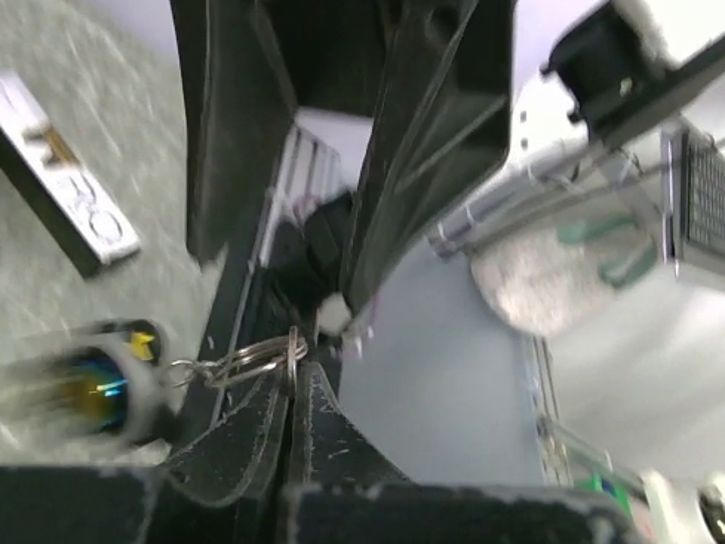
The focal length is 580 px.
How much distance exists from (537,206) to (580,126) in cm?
38.9

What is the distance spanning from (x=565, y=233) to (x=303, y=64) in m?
0.75

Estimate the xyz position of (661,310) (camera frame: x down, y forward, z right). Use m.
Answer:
(0.078, 1.195, 0.598)

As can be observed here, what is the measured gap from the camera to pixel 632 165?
77.1cm

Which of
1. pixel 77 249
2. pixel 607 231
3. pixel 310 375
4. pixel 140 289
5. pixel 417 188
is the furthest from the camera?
pixel 607 231

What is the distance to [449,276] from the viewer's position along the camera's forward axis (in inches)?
36.04

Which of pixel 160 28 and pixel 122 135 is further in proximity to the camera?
pixel 160 28

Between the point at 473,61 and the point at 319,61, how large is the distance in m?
0.06

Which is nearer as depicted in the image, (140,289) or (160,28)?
(140,289)

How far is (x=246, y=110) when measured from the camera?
0.19m

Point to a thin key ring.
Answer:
(246, 363)

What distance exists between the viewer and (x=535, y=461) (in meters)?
0.82

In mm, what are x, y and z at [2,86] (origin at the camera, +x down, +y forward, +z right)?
(-155, 469, -300)

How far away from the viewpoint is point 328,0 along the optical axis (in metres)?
0.18

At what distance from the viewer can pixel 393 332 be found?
739 millimetres

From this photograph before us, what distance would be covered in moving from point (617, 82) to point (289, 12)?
33.8 cm

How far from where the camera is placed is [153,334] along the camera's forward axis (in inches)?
19.30

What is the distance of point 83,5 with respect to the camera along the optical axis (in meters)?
0.65
